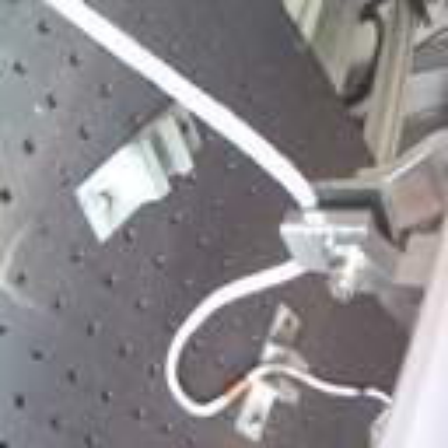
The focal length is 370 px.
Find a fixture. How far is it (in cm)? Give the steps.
Pixel: (138, 166)
Edges: (89, 217), (193, 129)
Span in the image = √((193 − 89)² + (217 − 129)²) = 136 px
Actual span ≈ 8.6 cm
Distance from the camera = focal length × actual span ÷ span in the image = 370 × 8.6 ÷ 136 = 23.4 cm
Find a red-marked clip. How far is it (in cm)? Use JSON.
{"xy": [271, 376], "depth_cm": 29.9}
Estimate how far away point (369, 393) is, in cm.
39.6
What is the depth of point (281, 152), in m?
0.314
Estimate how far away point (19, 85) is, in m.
0.187
